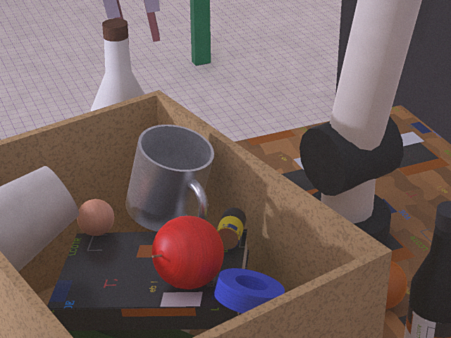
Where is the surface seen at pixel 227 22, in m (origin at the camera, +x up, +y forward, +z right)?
(0.585, 3.669, 0.007)

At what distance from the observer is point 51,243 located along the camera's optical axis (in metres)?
1.103

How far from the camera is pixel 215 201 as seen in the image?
1062mm

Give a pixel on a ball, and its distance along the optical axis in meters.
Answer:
[95,217], 0.966 meters

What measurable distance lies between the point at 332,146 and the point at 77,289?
1.238 feet

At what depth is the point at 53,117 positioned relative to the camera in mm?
3007

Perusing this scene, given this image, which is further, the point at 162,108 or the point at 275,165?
the point at 275,165

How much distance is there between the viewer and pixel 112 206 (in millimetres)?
1135

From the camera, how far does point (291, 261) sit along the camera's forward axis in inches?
38.00

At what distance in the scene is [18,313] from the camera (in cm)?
81.4

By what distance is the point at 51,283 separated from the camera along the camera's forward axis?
113.1cm

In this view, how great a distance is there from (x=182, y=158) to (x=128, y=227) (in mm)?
175

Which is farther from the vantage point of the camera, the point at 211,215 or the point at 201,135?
the point at 211,215

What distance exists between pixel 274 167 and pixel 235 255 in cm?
45.7

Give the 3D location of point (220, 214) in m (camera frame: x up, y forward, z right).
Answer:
(-0.053, 1.062, -0.006)

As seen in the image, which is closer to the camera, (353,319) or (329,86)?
(353,319)

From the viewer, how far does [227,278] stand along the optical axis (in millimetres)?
853

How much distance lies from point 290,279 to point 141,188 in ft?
0.613
